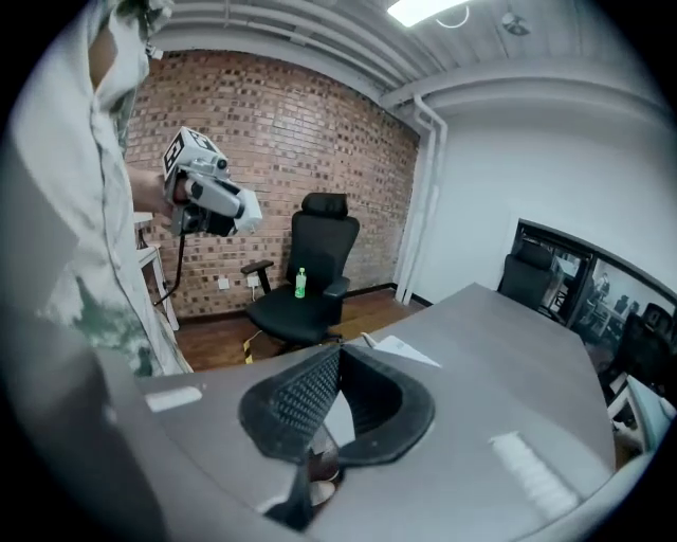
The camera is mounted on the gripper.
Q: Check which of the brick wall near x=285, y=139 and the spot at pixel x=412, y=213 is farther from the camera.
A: The spot at pixel x=412, y=213.
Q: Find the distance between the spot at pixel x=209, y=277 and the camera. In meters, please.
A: 1.082 m.
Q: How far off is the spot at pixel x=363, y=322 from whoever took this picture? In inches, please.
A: 60.8 in.
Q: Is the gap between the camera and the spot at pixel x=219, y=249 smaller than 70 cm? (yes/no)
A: No.
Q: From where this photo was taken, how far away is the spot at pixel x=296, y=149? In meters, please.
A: 1.102 m.
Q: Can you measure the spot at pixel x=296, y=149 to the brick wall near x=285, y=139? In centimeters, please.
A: 12.6 cm.
